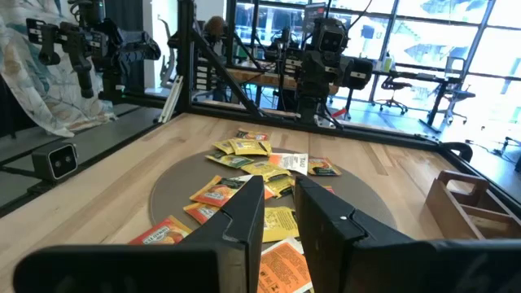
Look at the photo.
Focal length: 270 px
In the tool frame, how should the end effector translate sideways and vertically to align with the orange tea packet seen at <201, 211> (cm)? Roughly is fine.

9 cm to the left; 16 cm down.

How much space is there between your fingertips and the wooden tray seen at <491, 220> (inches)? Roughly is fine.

Roughly 16 in.

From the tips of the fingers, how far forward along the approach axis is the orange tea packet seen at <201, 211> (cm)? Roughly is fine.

Roughly 21 cm.

